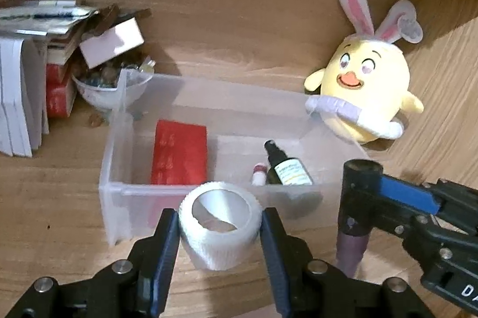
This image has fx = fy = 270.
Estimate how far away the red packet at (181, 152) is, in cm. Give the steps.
Real size ≈ 5.7 cm
Edge pixels: (152, 152), (208, 153)
Size in pixels = √((208 - 152)² + (153 - 152)²) = 56 px
Distance = focal length · real size / size in pixels = 270 · 5.7 / 56 = 27.5 cm
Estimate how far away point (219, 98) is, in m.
0.31
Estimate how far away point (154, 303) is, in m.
0.07
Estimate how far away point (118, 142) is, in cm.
20.9
